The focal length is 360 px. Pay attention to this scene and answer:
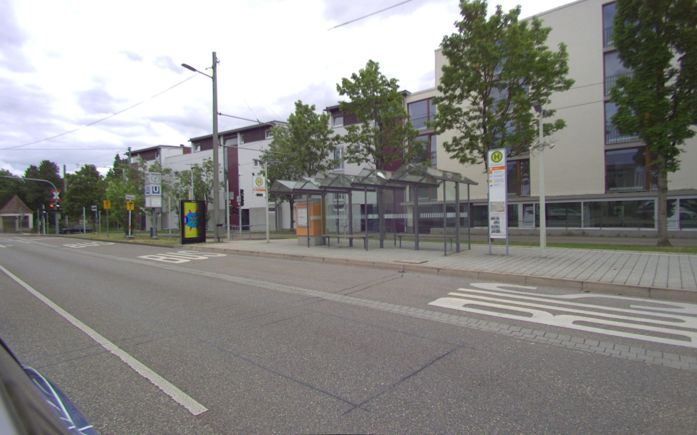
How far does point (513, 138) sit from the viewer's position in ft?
55.5

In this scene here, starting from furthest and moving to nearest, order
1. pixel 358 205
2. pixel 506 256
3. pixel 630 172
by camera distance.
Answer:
1. pixel 358 205
2. pixel 630 172
3. pixel 506 256

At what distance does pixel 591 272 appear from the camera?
7.73 meters

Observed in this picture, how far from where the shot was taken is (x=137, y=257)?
15.9m

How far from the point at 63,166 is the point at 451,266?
7817cm

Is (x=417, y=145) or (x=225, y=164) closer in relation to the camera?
(x=417, y=145)

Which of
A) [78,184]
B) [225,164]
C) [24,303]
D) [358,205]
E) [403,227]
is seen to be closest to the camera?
[24,303]

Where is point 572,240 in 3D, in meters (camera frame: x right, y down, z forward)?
(11.65, 1.18, 18.41)

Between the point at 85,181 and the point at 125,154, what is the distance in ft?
27.2

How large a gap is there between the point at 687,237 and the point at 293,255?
737 inches

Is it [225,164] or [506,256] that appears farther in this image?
[225,164]

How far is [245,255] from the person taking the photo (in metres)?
14.3

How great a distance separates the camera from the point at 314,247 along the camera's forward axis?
14978mm

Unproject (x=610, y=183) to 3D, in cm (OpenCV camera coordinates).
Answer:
(1515, -178, 2049)

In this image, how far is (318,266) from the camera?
11.0m

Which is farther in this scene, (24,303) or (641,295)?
(24,303)

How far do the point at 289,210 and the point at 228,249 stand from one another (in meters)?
21.1

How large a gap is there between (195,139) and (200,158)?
8.11 ft

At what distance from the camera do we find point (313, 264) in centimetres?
1139

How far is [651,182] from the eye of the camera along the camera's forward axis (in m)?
19.3

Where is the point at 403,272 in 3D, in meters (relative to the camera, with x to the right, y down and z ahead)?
(1.56, 1.41, 9.33)

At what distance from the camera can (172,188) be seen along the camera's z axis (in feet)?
155

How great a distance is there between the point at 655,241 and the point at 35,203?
279 feet
